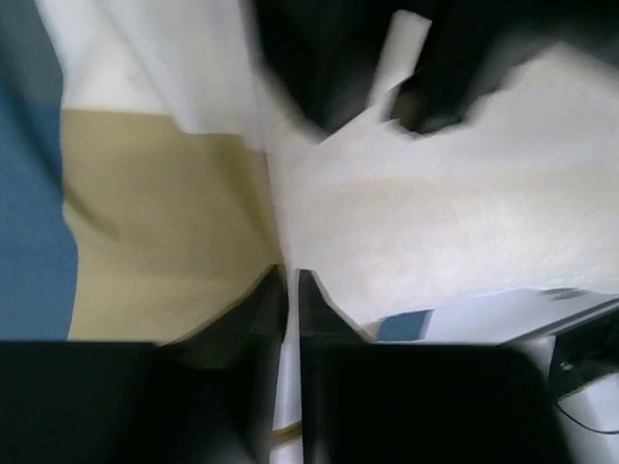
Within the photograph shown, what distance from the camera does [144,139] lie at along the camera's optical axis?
168mm

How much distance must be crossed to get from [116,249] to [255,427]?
0.139 metres

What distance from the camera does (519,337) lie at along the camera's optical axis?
0.446 meters

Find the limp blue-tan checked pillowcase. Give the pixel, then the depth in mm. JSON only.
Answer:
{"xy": [150, 216], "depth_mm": 177}

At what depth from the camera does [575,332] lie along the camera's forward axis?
474 mm

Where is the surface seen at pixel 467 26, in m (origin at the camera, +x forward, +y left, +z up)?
(0.073, -0.028, 0.037)

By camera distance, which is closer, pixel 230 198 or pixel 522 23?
pixel 522 23

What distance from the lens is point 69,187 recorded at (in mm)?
165

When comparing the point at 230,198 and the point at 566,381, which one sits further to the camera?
the point at 566,381

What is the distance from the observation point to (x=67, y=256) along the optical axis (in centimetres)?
17.4

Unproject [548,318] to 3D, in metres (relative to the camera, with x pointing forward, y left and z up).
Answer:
(0.453, -0.264, -0.095)

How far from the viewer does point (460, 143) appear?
225 millimetres

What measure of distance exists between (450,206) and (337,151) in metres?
0.079

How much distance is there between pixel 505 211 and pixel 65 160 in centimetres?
23.3

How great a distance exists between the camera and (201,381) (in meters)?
0.043

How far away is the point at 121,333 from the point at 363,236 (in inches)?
5.09

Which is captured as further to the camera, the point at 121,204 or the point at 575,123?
the point at 575,123

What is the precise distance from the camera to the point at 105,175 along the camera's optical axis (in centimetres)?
16.7
